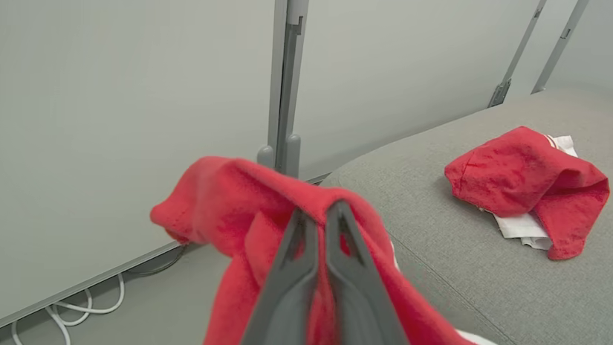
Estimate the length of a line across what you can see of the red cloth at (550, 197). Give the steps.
Physical size ≈ 17.6 cm
Endpoints: (475, 148), (592, 225)
Size in pixels = √((592 - 475)² + (225 - 148)²) = 140 px
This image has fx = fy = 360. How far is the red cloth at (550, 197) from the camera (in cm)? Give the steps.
Depth = focal length · physical size / size in pixels = 360 · 17.6 / 140 = 45.3 cm
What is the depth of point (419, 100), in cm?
111.6
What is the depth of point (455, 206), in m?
0.512
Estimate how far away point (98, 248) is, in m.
0.641
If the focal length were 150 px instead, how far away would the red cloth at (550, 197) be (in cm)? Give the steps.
Depth = focal length · physical size / size in pixels = 150 · 17.6 / 140 = 18.9 cm
